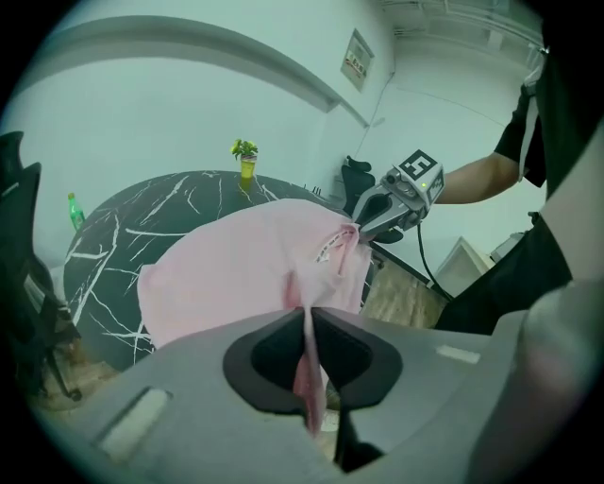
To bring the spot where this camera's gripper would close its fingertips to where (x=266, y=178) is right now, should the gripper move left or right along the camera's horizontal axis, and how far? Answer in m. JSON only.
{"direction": "left", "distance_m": 0.199}

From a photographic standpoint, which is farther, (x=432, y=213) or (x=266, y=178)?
(x=432, y=213)

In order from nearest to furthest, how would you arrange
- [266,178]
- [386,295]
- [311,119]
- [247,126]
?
[266,178] < [247,126] < [311,119] < [386,295]

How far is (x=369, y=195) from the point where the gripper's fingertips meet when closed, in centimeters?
24.6

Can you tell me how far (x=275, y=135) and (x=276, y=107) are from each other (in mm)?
212

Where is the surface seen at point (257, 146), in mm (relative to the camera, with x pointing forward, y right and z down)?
(898, -342, -674)

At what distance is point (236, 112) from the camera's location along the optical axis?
2.183 ft

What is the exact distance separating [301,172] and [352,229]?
128.3 centimetres

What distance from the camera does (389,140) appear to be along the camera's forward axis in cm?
134.4

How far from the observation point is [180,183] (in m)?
0.380

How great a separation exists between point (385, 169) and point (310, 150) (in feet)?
3.136

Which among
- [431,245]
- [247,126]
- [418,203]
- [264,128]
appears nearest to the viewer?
[418,203]

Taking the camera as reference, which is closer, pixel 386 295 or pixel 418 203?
pixel 418 203

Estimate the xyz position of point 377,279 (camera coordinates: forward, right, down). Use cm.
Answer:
(136.6, 77.2, 42.4)

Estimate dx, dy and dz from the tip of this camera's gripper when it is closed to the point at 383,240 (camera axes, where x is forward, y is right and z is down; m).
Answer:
(1.046, 0.688, -0.039)

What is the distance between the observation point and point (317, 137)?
1206 mm

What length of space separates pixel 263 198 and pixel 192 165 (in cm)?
68.2

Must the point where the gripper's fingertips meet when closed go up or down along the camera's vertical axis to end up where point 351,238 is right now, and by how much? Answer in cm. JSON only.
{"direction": "up", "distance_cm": 5.4}

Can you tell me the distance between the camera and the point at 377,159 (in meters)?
1.491

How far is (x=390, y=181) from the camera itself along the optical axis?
237 millimetres

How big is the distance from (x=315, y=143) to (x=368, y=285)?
4.721 ft

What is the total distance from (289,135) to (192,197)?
3.359 feet

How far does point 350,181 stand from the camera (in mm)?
1416

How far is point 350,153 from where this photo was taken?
1.519 metres

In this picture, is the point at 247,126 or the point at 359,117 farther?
the point at 359,117

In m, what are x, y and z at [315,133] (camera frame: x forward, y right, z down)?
(1.170, 0.107, -0.999)

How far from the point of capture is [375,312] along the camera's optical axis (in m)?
1.011
